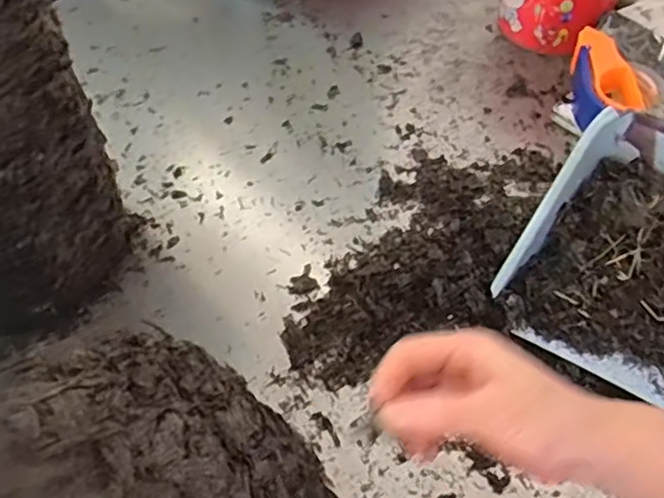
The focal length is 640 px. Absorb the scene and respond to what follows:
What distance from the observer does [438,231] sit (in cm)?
74.6

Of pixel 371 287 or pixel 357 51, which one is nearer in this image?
pixel 371 287

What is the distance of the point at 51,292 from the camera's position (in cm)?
68.5

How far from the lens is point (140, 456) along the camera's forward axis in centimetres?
29.8

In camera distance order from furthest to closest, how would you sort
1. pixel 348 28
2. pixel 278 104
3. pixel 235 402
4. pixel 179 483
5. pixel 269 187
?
pixel 348 28, pixel 278 104, pixel 269 187, pixel 235 402, pixel 179 483

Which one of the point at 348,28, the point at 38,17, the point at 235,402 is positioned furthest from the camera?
the point at 348,28

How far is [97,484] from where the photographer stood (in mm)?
280

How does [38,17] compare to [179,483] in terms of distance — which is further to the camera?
[38,17]

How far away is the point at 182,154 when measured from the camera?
86.5 centimetres

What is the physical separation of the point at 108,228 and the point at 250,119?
0.865 ft

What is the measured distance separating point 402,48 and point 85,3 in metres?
0.546

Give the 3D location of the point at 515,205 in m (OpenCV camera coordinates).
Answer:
(0.227, -0.054, 0.765)

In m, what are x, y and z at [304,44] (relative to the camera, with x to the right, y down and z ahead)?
(-0.041, -0.318, 1.000)

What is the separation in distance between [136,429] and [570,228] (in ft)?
1.707

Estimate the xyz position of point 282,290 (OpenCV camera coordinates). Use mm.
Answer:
(-53, 46, 725)

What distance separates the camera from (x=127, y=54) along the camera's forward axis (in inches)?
40.08

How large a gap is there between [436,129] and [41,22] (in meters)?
0.481

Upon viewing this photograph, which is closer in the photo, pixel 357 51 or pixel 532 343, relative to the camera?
pixel 532 343

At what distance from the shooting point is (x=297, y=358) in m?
0.670

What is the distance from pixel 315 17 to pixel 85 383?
861 millimetres

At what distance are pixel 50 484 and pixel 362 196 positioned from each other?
0.575 m

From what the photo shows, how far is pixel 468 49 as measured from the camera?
3.176 ft

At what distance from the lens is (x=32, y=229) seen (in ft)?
2.107
